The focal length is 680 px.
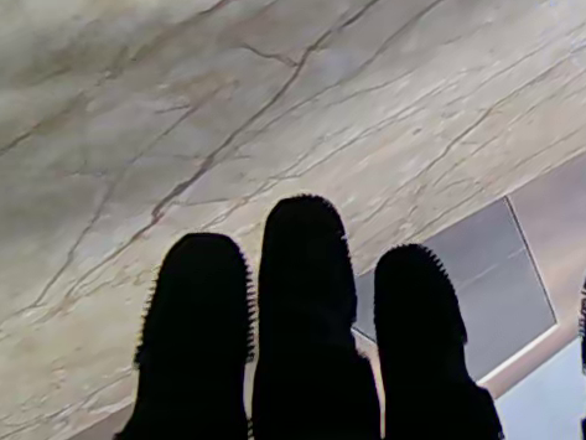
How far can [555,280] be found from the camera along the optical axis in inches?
23.16

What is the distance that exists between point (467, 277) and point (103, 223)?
0.375 meters

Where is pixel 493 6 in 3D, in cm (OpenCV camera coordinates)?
(8.8, -9.5, 28.4)

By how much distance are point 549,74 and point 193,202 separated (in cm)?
22.8

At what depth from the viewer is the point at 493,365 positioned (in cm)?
54.5

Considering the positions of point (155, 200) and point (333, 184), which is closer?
point (155, 200)

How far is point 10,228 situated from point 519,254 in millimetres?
454

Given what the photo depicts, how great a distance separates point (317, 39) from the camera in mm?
240

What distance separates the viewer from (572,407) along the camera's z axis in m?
0.536

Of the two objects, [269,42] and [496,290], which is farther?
[496,290]

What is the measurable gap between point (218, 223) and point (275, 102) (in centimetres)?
7.9

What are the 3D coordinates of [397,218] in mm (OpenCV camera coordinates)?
(70, -1, 454)

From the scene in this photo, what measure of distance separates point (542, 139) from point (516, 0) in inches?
8.60

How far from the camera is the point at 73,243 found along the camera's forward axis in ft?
0.901

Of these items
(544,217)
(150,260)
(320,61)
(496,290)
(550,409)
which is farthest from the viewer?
(544,217)

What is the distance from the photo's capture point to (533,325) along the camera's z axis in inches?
22.19

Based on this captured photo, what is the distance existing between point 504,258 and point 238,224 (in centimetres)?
33.4

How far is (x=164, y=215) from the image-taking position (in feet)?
0.953

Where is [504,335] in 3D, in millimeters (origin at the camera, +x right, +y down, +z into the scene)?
(177, 98, 556)

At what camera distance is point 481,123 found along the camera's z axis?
0.389 metres

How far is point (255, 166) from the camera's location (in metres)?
0.297

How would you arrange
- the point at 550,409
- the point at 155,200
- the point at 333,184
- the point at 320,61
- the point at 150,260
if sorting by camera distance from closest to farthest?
the point at 320,61 < the point at 155,200 < the point at 150,260 < the point at 333,184 < the point at 550,409

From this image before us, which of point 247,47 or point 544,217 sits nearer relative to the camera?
point 247,47
